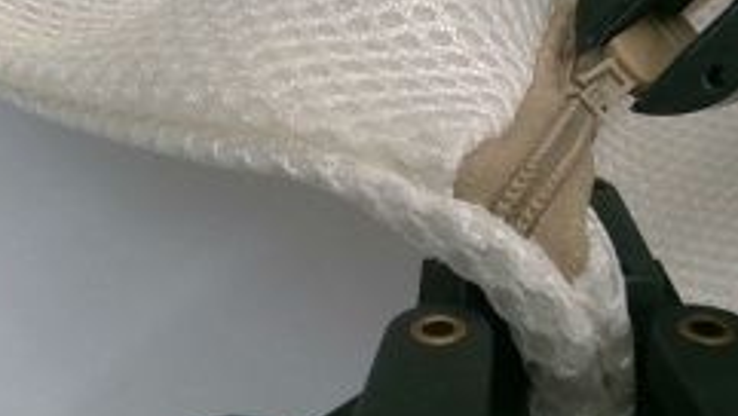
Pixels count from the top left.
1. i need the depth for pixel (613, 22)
0.086m.
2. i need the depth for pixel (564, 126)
0.086m.
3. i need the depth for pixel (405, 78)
0.083m.
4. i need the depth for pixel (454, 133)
0.081m.
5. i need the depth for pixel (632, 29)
0.088m.
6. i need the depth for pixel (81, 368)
0.114m.
